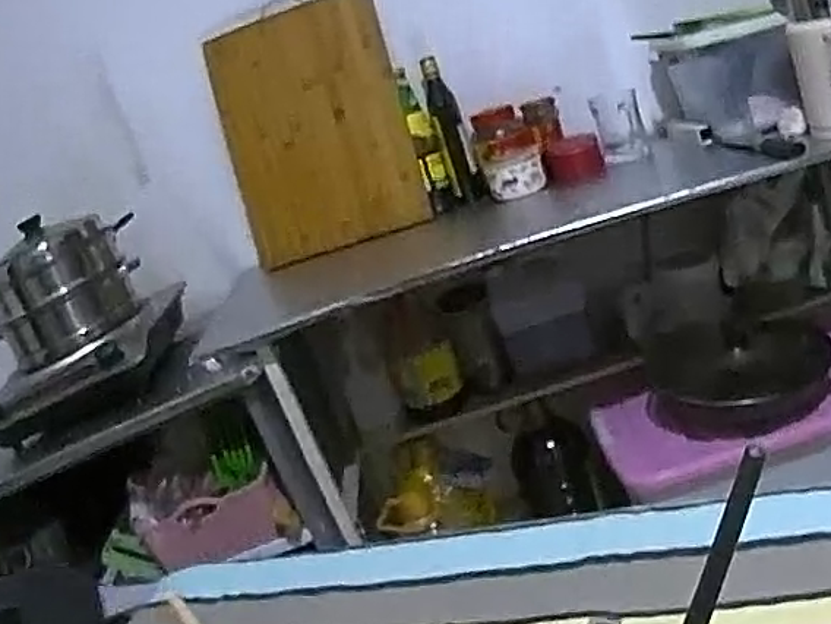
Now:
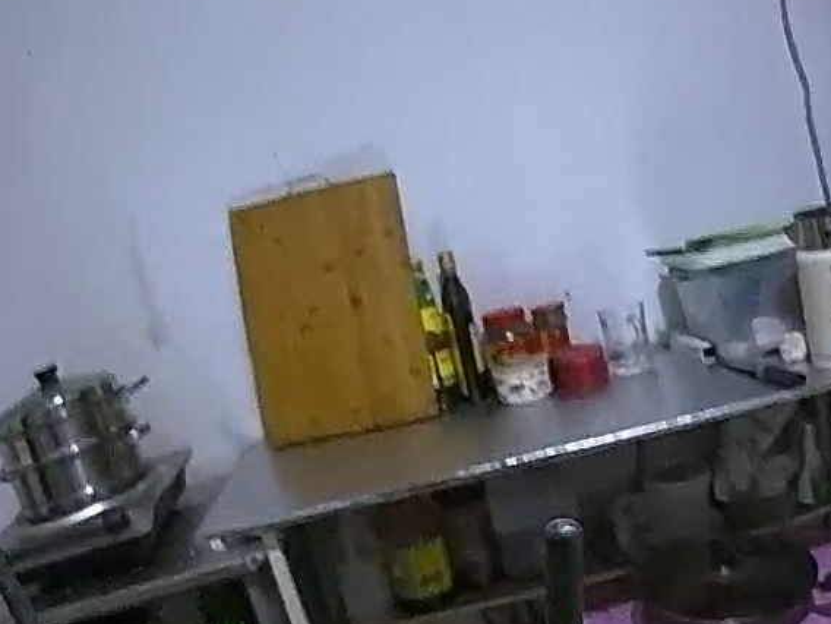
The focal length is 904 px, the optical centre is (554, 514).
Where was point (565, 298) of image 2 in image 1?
[554, 92]
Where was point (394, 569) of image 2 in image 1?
[401, 378]
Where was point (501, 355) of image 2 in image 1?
[492, 153]
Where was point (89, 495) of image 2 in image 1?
[83, 336]
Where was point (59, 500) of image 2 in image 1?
[53, 345]
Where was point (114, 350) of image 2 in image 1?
[97, 191]
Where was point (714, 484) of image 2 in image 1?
[723, 269]
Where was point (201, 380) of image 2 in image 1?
[190, 211]
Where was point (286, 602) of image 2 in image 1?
[287, 415]
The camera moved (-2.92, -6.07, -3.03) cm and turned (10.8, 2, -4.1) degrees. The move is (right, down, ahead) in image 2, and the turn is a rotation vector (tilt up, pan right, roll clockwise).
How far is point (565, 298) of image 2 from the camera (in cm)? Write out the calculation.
Same point in image 1: (554, 92)
Lens distortion: too large to triangulate
Depth by eye: about 161.8 cm
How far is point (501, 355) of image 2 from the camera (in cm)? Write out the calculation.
Same point in image 1: (492, 153)
Lens distortion: too large to triangulate
Depth by eye: about 155.3 cm
